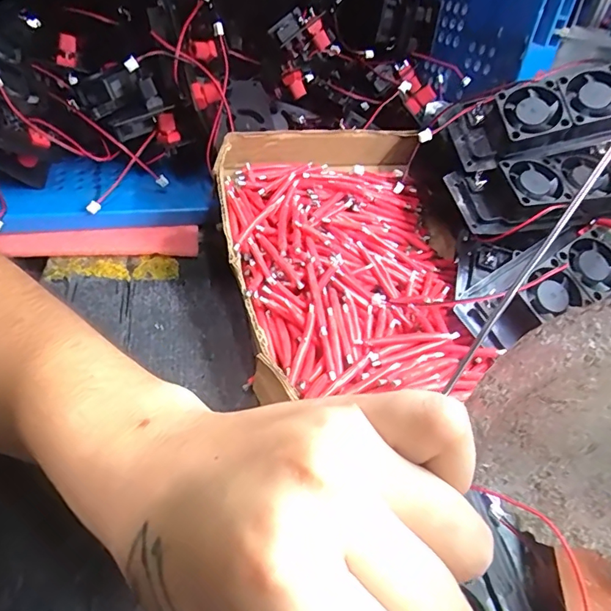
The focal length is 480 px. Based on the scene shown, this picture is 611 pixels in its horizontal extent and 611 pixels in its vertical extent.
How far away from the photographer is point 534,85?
0.330m

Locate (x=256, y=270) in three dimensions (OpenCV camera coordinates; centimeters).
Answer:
(-3.2, -2.3, 31.5)

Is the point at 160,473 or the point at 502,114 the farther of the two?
the point at 502,114

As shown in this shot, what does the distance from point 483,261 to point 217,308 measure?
0.195 meters

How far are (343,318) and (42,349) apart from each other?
0.555 ft

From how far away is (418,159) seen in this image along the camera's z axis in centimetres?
39.4

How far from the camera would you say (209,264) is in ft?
1.262

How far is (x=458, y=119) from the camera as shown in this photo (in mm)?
350

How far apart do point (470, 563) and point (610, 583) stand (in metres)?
0.139

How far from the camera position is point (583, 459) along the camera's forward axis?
0.656 ft

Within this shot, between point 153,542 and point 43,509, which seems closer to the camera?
point 153,542

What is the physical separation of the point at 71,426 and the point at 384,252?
23.9 cm

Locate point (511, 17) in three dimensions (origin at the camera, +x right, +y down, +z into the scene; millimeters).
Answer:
(190, -265, 442)

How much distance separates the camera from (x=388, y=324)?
1.011ft

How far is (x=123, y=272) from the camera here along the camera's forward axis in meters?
0.364

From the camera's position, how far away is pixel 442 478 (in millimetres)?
138

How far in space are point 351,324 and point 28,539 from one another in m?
0.199

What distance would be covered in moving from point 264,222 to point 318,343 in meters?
0.102

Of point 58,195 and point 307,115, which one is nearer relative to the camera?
point 58,195

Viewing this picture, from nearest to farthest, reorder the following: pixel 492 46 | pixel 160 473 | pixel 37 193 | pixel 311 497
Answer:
pixel 311 497 < pixel 160 473 < pixel 37 193 < pixel 492 46

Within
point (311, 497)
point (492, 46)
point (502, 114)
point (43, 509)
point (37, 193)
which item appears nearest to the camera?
point (311, 497)

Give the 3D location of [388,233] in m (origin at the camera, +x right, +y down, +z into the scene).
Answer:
(0.064, -0.055, 0.371)

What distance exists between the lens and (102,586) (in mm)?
206
